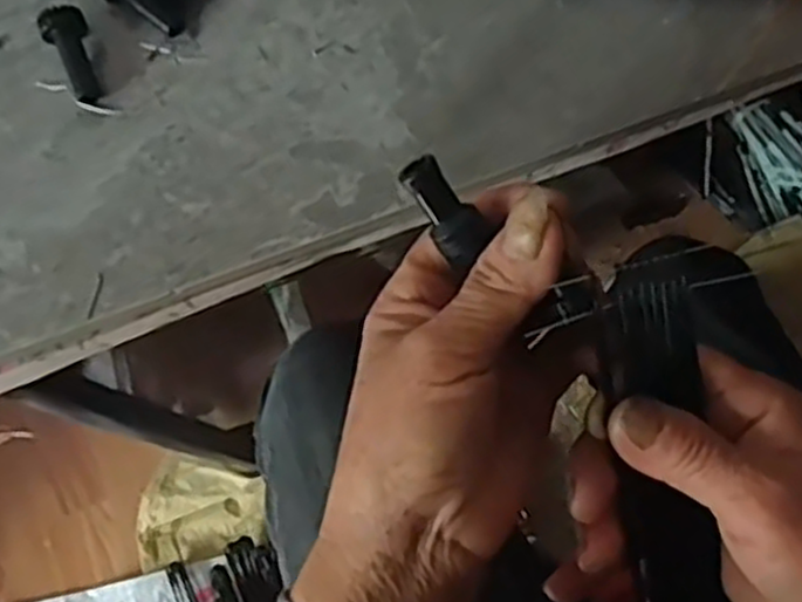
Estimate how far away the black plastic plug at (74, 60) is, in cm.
36.0
